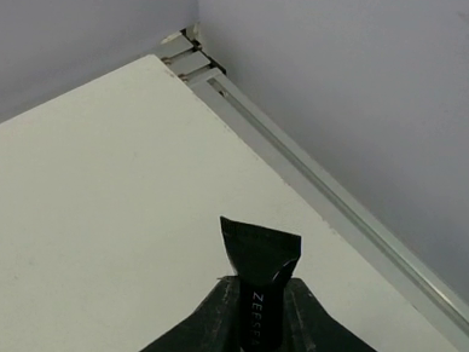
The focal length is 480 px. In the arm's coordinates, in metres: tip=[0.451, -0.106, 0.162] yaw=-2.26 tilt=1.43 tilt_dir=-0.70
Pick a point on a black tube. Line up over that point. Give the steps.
Black tube: at (261, 250)
Spot straight below the gripper: (260, 288)
Offset right in the image ≈ 0.000 m
Offset up in the image ≈ 0.006 m
Image right, in the arm's axes = (cos(yaw), sin(yaw)) = (cos(-2.26), sin(-2.26)) = (-0.636, -0.772)
Image up, in the arm's axes = (-sin(yaw), cos(yaw)) = (0.772, -0.636)
Move = offset right × image right + offset up × image up = 0.000 × (-0.636, -0.772) + 0.006 × (0.772, -0.636) = (0.005, -0.004) m
New position = tip + move = (0.451, -0.106) + (0.005, -0.004) = (0.456, -0.110) m
Distance to move = √(0.005² + (-0.004)²) = 0.006 m
Lined up to begin with (within 0.02 m)? 0.006 < 0.02, so yes
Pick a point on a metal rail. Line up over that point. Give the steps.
Metal rail: at (337, 207)
Spot straight below the gripper: (260, 288)
Offset right in the image ≈ 0.072 m
Offset up in the image ≈ 0.160 m
Image right, in the arm's axes = (cos(yaw), sin(yaw)) = (cos(-2.26), sin(-2.26)) = (-0.636, -0.772)
Image up, in the arm's axes = (-sin(yaw), cos(yaw)) = (0.772, -0.636)
Move = offset right × image right + offset up × image up = 0.072 × (-0.636, -0.772) + 0.160 × (0.772, -0.636) = (0.078, -0.157) m
New position = tip + move = (0.451, -0.106) + (0.078, -0.157) = (0.529, -0.263) m
Distance to move = √(0.078² + (-0.157)²) = 0.175 m
Lined up to begin with (within 0.02 m)? 0.175 ≥ 0.02, so no
